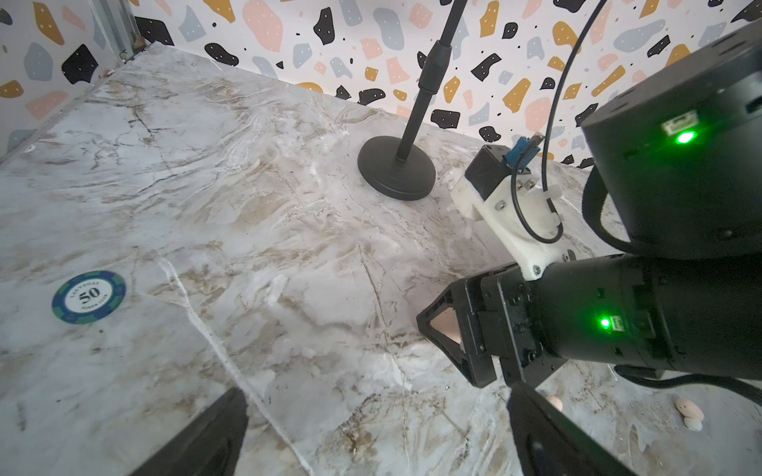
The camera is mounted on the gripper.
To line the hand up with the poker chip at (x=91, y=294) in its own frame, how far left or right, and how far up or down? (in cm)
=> It's 21.4 cm left and 3.0 cm down in the gripper's frame.
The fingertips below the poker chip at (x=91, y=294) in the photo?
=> Yes.
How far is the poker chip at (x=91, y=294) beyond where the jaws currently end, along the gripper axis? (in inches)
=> That'd be 4.2 in.
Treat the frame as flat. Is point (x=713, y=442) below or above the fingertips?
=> In the frame, point (x=713, y=442) is below the fingertips.
